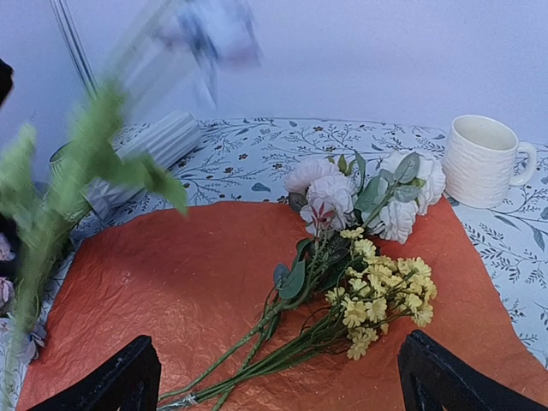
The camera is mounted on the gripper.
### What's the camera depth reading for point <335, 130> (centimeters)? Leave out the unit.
49.7

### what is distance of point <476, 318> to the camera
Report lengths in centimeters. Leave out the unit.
20.8

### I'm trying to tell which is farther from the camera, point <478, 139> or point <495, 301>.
point <478, 139>

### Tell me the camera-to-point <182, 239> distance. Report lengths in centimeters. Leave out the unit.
32.8

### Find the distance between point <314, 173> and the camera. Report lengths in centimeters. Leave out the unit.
32.4

